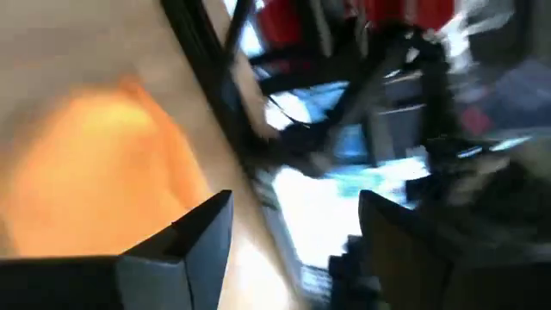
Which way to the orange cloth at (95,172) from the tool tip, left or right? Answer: left
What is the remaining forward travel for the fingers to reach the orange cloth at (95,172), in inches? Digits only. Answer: 5.1
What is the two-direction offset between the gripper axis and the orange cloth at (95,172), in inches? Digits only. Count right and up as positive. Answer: [-6.8, -1.8]
